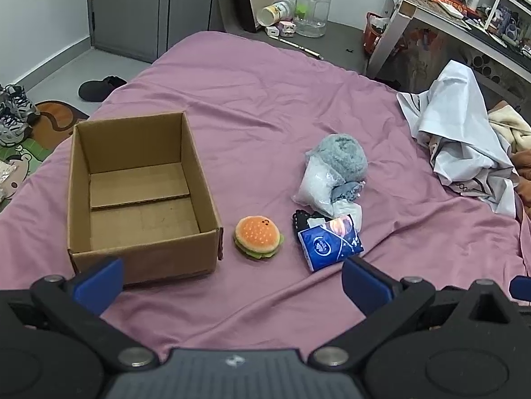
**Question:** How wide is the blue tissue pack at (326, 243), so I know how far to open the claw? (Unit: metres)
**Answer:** 0.049

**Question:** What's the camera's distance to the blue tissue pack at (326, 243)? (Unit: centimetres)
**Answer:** 39.1

